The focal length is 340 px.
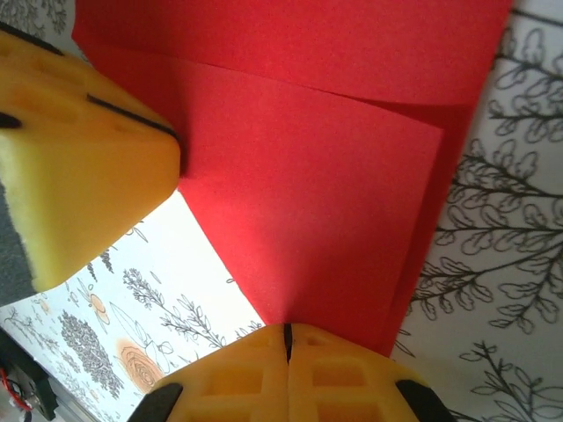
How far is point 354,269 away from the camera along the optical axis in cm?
7.3

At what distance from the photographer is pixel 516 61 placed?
4.7cm

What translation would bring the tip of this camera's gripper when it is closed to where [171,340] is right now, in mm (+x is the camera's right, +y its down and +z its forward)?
(-46, 16, 43)

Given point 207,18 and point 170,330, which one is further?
point 170,330

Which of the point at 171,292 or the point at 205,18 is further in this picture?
the point at 171,292

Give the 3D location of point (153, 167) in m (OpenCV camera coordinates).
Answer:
(-0.030, -0.010, 0.078)

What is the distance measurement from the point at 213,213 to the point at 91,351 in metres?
0.166

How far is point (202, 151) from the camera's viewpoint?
83 millimetres

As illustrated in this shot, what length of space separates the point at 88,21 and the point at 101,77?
0.052 ft

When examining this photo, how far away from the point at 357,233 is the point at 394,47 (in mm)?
34

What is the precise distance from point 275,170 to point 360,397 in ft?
0.150

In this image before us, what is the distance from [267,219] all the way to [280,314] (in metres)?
0.028

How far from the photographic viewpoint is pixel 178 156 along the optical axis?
84 millimetres

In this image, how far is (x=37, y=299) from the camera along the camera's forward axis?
217mm

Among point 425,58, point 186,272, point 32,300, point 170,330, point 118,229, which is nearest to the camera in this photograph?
point 425,58

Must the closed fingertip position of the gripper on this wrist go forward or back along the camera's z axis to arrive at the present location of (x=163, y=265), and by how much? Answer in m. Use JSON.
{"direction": "forward", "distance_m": 0.024}

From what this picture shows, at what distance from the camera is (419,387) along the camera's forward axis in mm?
61

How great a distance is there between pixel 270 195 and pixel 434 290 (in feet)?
0.127

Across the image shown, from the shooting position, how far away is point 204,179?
0.086m

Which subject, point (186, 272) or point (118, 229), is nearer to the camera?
point (118, 229)

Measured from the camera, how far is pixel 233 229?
0.088 m

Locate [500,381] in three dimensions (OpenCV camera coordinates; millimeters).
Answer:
(43, 34, 67)

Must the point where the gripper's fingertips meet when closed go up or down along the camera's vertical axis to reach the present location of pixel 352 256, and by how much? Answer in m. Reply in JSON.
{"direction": "up", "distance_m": 0.026}

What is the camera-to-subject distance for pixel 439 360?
0.238 feet

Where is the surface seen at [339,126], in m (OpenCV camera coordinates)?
(0.010, -0.015, 0.062)

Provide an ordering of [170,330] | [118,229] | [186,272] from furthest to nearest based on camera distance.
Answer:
[170,330], [186,272], [118,229]

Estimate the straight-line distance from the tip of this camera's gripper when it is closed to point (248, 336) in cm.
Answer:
1.6
